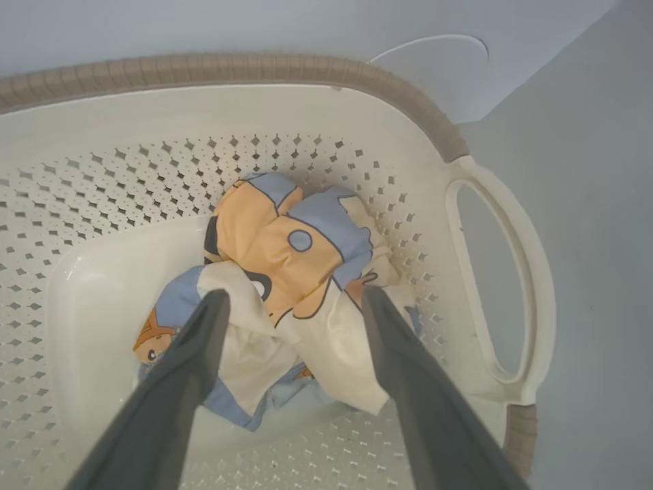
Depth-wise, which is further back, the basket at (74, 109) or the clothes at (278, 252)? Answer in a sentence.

Between the basket at (74, 109) and the clothes at (278, 252), the greater distance from the camera belongs to the clothes.

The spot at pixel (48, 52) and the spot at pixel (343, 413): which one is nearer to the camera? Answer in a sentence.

Comparing how far the spot at pixel (48, 52) and the spot at pixel (343, 413) are from the camera, the nearer is the spot at pixel (48, 52).

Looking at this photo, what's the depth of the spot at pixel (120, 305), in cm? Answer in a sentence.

Relative to the camera, the spot at pixel (120, 305) sits at a depth of 22.7 cm.

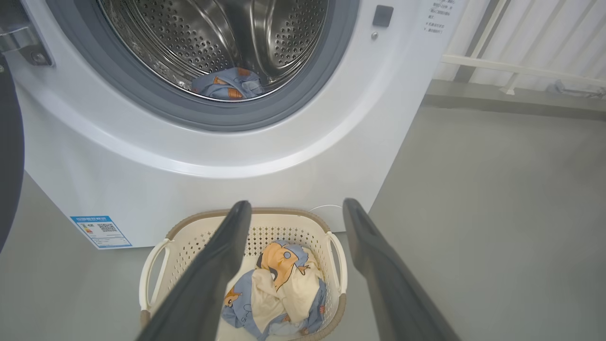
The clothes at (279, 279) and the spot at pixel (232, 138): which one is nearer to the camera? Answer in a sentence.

Comparing how far the clothes at (279, 279) and the spot at pixel (232, 138) are from the camera, the nearer is the spot at pixel (232, 138).

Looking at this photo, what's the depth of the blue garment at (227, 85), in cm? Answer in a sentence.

Relative to the camera, the blue garment at (227, 85) sits at a depth of 40.5 cm.

